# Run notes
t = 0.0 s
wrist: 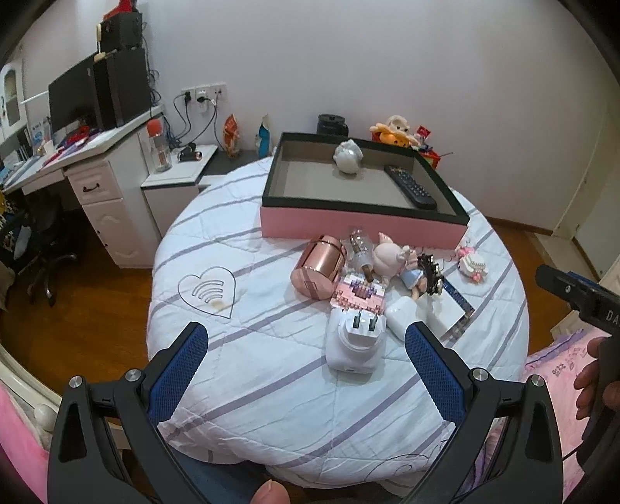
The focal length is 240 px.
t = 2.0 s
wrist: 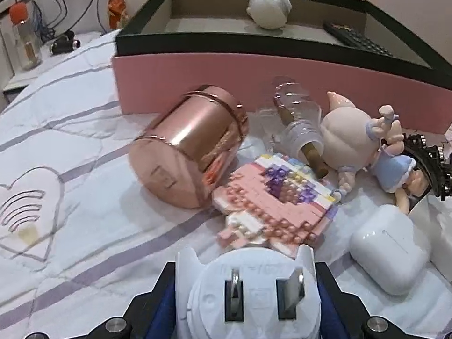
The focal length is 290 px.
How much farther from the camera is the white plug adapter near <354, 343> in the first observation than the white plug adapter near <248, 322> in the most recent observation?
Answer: 101 millimetres
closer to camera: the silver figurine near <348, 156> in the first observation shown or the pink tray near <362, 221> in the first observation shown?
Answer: the pink tray
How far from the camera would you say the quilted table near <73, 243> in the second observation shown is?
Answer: 124 millimetres
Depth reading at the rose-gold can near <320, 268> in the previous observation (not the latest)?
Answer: 224 millimetres
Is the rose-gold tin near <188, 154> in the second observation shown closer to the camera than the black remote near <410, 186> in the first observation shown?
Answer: yes
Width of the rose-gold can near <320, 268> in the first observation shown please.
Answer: 43 millimetres
